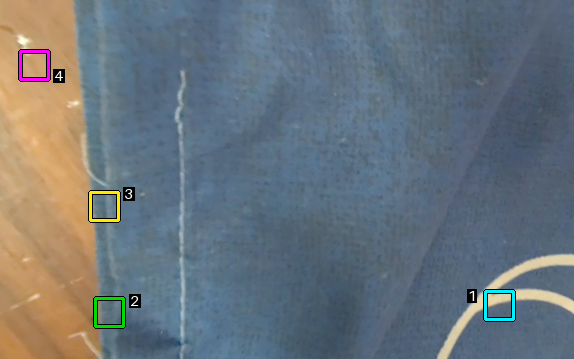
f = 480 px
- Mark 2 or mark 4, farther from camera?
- mark 2
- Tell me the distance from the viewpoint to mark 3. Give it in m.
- 0.158 m
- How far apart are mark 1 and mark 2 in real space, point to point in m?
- 0.152 m
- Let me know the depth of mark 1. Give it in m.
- 0.205 m
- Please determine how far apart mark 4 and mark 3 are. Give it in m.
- 0.041 m
